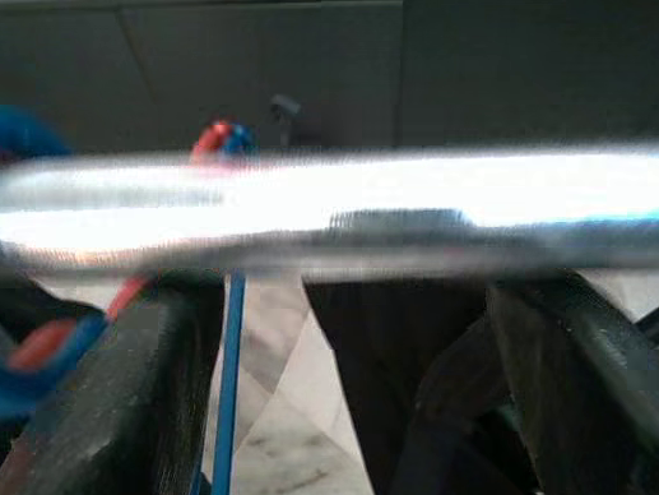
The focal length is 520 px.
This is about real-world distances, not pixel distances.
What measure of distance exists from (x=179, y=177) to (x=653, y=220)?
6.7 centimetres

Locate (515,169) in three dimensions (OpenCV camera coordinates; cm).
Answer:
(2.6, -1.1, 7.3)

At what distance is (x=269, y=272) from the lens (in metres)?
0.079

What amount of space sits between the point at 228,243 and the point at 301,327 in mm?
957

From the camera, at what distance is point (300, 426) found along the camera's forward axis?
35.97 inches

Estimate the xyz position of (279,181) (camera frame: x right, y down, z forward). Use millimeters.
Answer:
(-7, -10, 77)

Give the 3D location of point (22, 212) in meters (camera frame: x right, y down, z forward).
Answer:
(-0.047, -0.005, 0.078)

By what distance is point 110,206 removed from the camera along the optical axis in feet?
0.252

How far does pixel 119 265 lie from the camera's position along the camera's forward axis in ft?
0.262

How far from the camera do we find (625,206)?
0.071 metres

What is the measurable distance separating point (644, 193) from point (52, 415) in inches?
3.12

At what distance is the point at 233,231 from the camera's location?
7.5 centimetres

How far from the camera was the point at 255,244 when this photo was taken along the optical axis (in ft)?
0.247

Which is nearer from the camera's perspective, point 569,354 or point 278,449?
point 569,354

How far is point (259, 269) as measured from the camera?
79 millimetres

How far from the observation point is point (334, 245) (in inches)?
2.96

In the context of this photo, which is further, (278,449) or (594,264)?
(278,449)

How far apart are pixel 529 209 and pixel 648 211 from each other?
0.016 meters

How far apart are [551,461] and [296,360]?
929 mm

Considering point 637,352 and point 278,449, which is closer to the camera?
point 637,352
